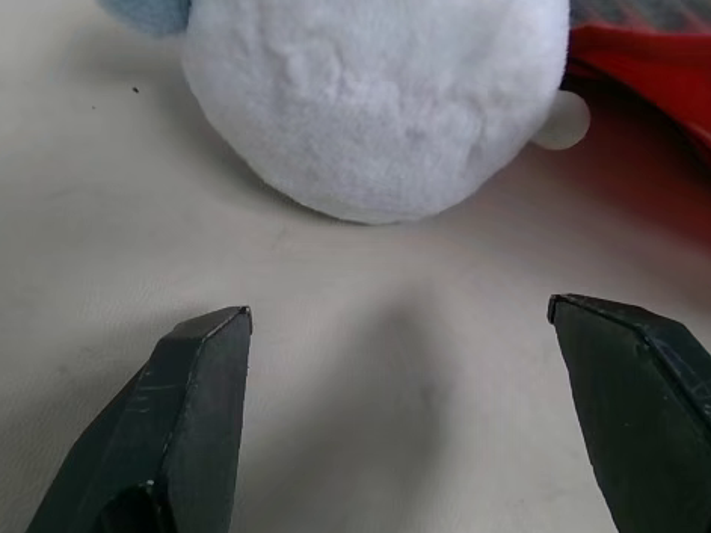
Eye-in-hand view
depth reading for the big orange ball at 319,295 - No big orange ball visible.
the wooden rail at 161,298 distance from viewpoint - No wooden rail in view.
